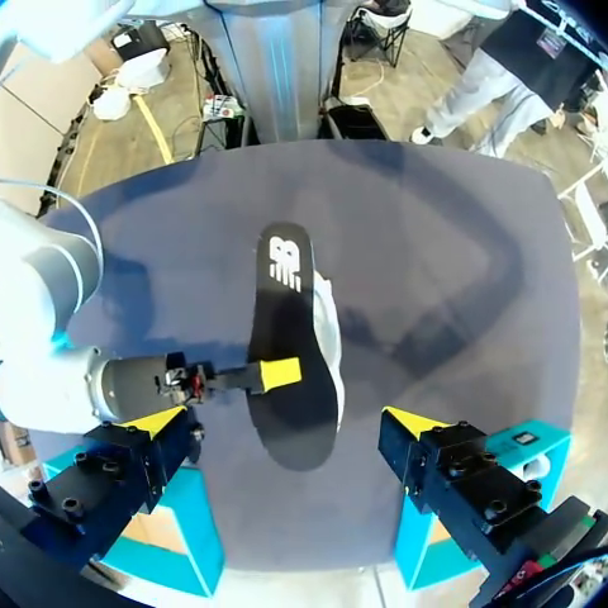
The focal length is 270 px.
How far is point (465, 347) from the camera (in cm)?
42.4
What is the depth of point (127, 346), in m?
0.470
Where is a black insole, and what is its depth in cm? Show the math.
Location: (295, 414)
Edges: (248, 354), (317, 342)
Size in the image = √((317 - 248)² + (354 - 342)²) = 70 px
Actual size ≈ 6.6 cm
Distance = focal length × actual size / size in the image = 270 × 6.6 / 70 = 25.5 cm
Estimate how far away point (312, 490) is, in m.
0.428
